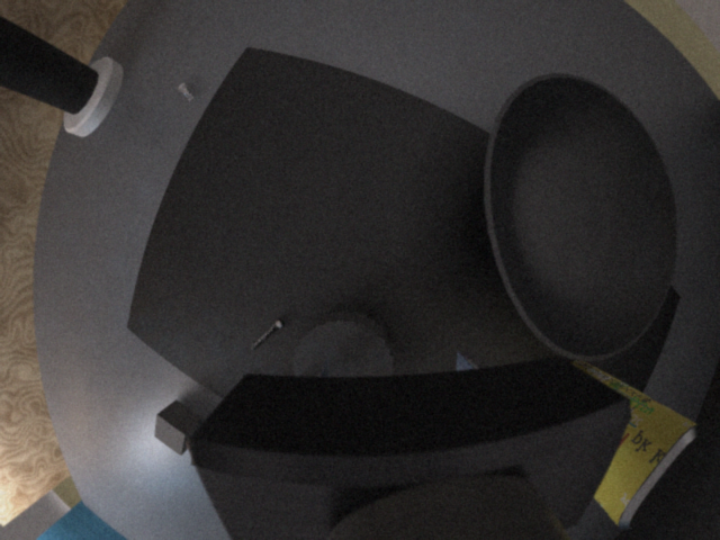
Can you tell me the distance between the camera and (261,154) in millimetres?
169

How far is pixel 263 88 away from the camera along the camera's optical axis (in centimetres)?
16.6

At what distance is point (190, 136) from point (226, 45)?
0.09 meters

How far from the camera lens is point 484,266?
0.17 metres

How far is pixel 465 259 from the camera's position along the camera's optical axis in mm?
167

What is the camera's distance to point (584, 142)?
0.475 feet

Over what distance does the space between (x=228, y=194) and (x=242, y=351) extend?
0.349 ft

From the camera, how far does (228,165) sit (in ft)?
0.56

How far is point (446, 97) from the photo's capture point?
0.531 ft

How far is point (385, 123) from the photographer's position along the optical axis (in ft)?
0.54

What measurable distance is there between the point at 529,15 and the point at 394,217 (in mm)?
242

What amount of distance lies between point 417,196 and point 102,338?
29.9 centimetres

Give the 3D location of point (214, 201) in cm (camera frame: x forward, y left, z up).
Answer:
(17.2, 9.9, 4.6)

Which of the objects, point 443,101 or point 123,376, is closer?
point 443,101

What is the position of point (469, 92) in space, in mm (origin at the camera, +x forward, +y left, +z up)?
(161, -76, 123)

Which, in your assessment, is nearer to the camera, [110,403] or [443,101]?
[443,101]
